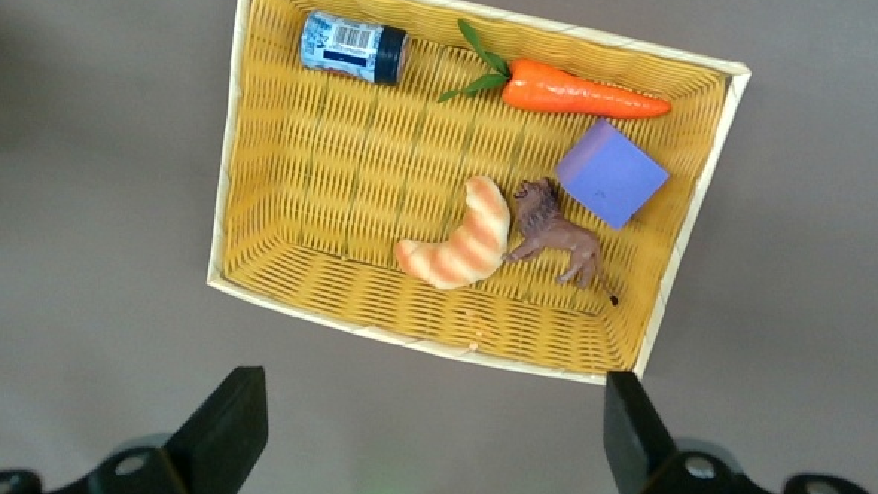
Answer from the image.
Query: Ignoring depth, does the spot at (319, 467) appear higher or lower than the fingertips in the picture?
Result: The spot at (319, 467) is lower in the picture.
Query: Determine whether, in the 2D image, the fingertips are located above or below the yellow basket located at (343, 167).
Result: In the 2D image, the fingertips are below the yellow basket located at (343, 167).
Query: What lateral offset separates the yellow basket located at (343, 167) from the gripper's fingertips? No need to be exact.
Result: 0.11 m to the left, approximately.
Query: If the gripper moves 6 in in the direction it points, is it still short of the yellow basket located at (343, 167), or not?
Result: Yes.
